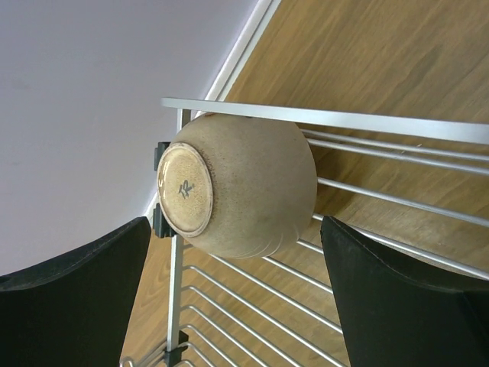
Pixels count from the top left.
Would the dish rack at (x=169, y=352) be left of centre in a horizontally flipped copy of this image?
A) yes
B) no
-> B) no
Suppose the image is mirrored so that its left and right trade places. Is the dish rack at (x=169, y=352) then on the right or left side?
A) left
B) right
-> B) right
